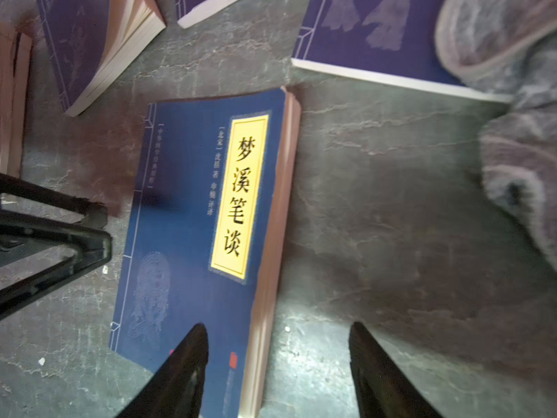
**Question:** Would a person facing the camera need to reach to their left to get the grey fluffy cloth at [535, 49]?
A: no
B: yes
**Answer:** B

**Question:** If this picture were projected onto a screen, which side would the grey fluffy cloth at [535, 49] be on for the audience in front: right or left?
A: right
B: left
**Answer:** A

